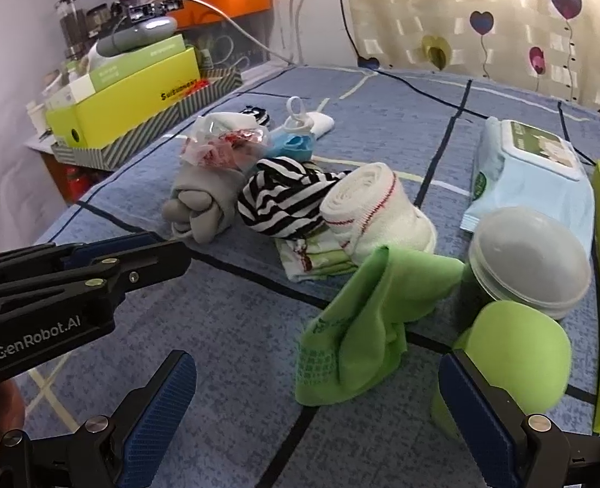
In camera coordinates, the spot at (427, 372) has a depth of 6.3 in.
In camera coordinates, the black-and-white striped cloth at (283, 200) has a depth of 7.9 in.
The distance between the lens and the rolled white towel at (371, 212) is 6.0 in.
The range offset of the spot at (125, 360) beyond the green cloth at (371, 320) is 2.1 in.
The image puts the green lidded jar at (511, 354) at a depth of 4.1 in.
